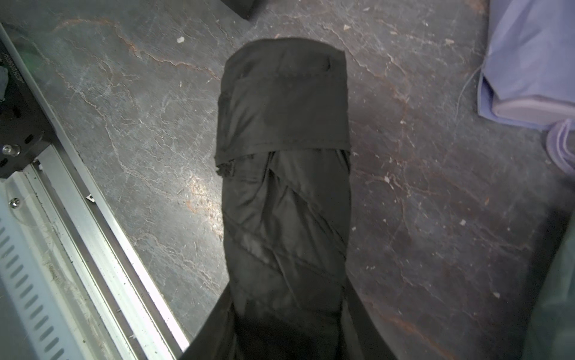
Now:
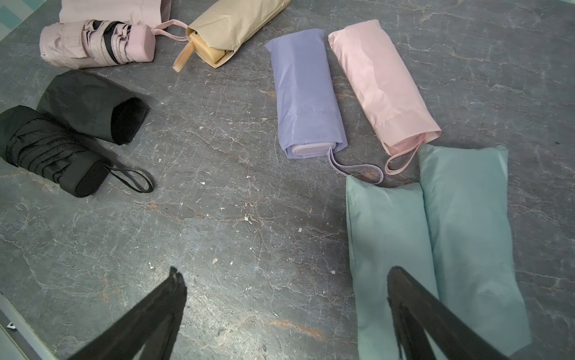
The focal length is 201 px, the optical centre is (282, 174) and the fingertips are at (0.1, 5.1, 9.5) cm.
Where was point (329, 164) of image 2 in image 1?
[539, 145]
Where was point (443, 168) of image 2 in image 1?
out of view
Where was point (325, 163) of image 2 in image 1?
[532, 140]
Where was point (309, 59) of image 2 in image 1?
out of view
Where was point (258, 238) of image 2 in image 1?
[398, 210]
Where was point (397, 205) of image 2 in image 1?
out of view
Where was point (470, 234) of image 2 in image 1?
out of view
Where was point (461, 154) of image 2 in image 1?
out of view
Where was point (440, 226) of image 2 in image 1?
out of view
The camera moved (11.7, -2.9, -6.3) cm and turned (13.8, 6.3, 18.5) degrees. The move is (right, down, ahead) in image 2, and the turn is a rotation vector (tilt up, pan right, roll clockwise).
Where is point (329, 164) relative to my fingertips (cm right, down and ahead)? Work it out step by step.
Same point in image 1: (539, 145)
Lens distortion: small
Without the rotation = (539, 145) rotated by (-13.8, -6.3, -18.5) degrees = (467, 129)
Shift in x = 467 − 329 = 138 px
Pixels from centre = 467 − 282 = 185 px
Depth = (focal length × move right − pixels from centre × move ahead) / shift = (201 × 11.7 − 185 × (-6.3)) / 138 = (2351.7 − (-1165.5)) / 138 = 3517.2 / 138 = 25.5 cm
Right of the camera ≈ 5.9 cm
Down from the camera ≈ -1.1 cm
From the fingertips = (right, down, depth) − fingertips = (5.9, -1.1, 25.5) − (0.1, 5.1, 9.5) = (5.8, -6.2, 16.0) cm
Between the fingers? no
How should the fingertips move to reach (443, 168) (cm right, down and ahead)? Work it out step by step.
Same point in image 1: out of view, so can't triangulate
Depth ≈ 20.5 cm
Right of the camera = (x − centre x) × depth / focal length = (443 − 282) × 20.5 / 201 = 16.4 cm
Down from the camera = (y − centre y) × depth / focal length = (168 − 174) × 20.5 / 201 = -0.6 cm
From the fingertips = (right, down, depth) − fingertips = (16.4, -0.6, 20.5) − (0.1, 5.1, 9.5) = (16.3, -5.7, 11.0) cm
Between the fingers? no
